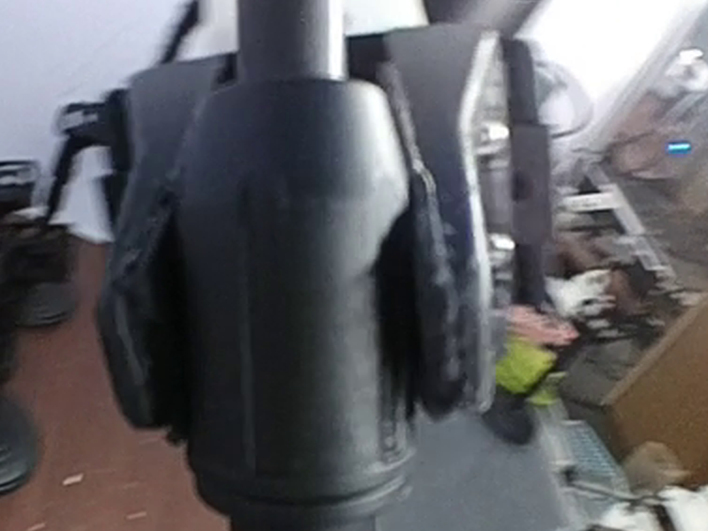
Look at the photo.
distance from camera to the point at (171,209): 64 millimetres
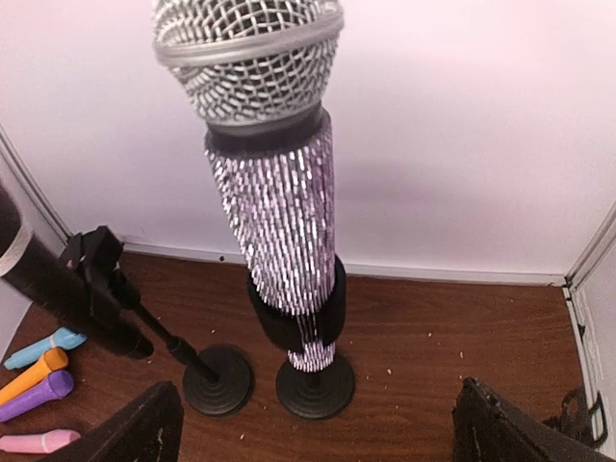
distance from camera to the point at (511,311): 467 millimetres
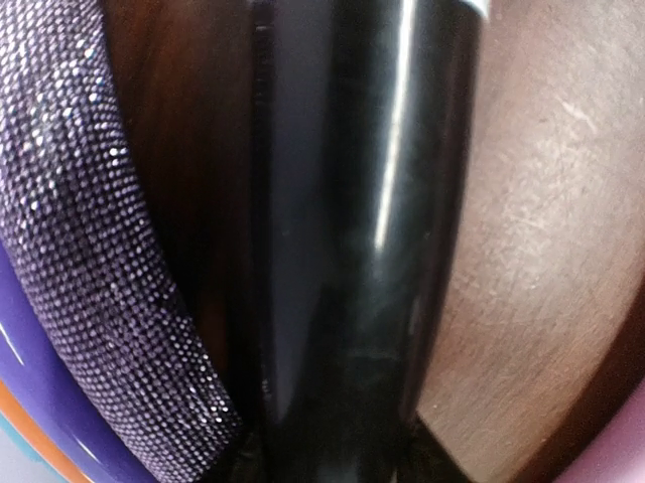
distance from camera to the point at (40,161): 49 millimetres
